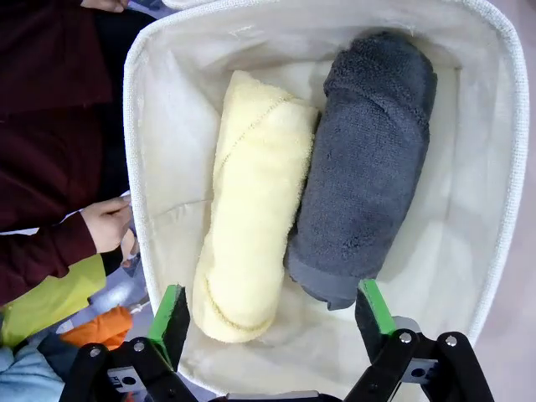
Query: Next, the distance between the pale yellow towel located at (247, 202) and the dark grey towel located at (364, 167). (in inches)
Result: 3.5
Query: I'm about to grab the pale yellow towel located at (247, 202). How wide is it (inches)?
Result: 2.6
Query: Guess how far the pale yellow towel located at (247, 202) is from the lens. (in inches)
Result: 8.8
